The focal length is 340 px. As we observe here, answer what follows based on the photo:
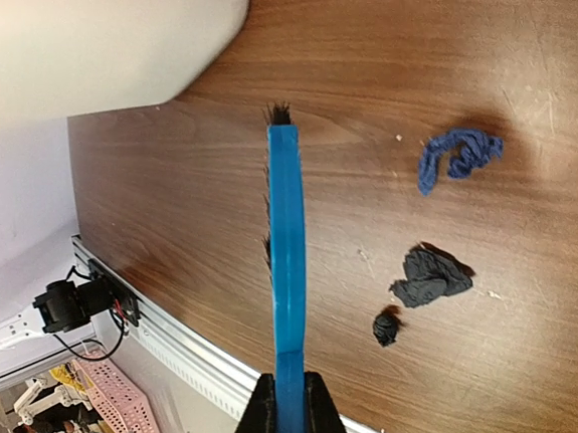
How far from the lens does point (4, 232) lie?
54.9cm

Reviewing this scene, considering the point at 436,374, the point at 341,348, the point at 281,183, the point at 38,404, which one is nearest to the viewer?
the point at 281,183

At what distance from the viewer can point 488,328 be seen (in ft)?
0.667

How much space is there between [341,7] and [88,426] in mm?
3345

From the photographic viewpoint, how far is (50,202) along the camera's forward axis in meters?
0.613

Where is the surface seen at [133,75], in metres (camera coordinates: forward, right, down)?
(0.240, -0.126, -0.113)

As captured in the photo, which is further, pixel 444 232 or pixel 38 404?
pixel 38 404

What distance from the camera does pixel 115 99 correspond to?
10.34 inches

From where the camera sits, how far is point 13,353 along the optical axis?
1.943 ft

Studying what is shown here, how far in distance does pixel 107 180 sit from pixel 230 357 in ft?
1.096

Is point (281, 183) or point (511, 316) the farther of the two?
point (511, 316)

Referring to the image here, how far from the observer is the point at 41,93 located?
7.45 inches

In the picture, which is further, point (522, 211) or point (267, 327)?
point (267, 327)

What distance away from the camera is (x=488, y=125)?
177 millimetres

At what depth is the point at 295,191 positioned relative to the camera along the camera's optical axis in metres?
0.083

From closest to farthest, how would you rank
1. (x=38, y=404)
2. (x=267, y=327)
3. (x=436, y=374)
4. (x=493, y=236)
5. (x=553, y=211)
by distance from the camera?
(x=553, y=211) → (x=493, y=236) → (x=436, y=374) → (x=267, y=327) → (x=38, y=404)

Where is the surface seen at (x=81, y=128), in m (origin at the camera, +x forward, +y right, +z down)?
(0.526, -0.376, -0.158)

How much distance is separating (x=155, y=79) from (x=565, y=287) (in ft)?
1.155

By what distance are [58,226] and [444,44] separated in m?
0.787

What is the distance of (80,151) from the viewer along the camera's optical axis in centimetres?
54.9

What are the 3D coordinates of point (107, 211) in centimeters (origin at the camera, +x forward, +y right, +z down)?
(52.0, -30.7, -0.7)

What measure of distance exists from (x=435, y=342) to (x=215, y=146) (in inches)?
10.23

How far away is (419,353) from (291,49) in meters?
0.258
